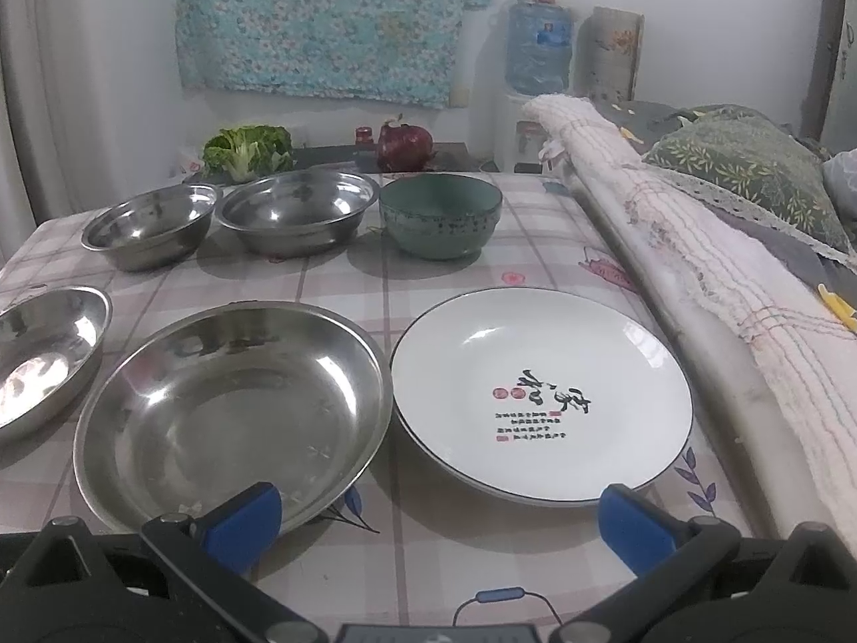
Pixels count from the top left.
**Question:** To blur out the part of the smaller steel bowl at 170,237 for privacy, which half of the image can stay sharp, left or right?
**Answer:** right

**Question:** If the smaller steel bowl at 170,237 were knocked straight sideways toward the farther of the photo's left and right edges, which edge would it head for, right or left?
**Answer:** right

